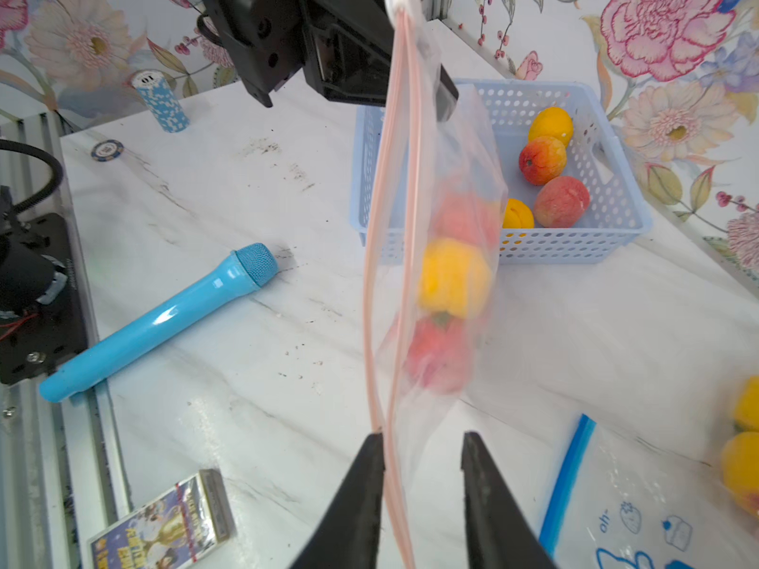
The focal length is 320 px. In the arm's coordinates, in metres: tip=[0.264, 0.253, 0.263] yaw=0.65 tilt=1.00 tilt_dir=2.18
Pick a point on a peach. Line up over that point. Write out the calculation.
Peach: at (543, 157)
Spot straight below the gripper: (403, 468)
Gap right in the image ≈ 0.179 m
Gap up in the image ≈ 0.351 m
Image right, in the arm's axes = (cos(yaw), sin(yaw)) = (cos(0.65), sin(0.65)) = (0.796, 0.605)
Image up, in the arm's axes = (-sin(yaw), cos(yaw)) = (-0.605, 0.796)
Move = gap right · image right + gap up · image up = 0.179 · (0.796, 0.605) + 0.351 · (-0.605, 0.796) = (-0.070, 0.388) m
Goal = tip + move = (0.264, 0.253) + (-0.070, 0.388) = (0.194, 0.641) m
Length of the move = √((-0.070)² + 0.388²) = 0.394 m
Lined up before moving (within 0.02 m)? 0.394 ≥ 0.02, so no
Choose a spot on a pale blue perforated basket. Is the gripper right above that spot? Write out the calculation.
Pale blue perforated basket: at (616, 218)
Spot straight below the gripper: (403, 468)
Gap right in the image ≈ 0.262 m
Gap up in the image ≈ 0.262 m
Image right, in the arm's axes = (cos(yaw), sin(yaw)) = (cos(0.65), sin(0.65)) = (0.796, 0.605)
Image up, in the arm's axes = (-sin(yaw), cos(yaw)) = (-0.605, 0.796)
Move = gap right · image right + gap up · image up = 0.262 · (0.796, 0.605) + 0.262 · (-0.605, 0.796) = (0.050, 0.367) m
Goal = tip + move = (0.264, 0.253) + (0.050, 0.367) = (0.314, 0.620) m
Length of the move = √(0.050² + 0.367²) = 0.370 m
Lined up (within 0.02 m)? 0.370 ≥ 0.02, so no
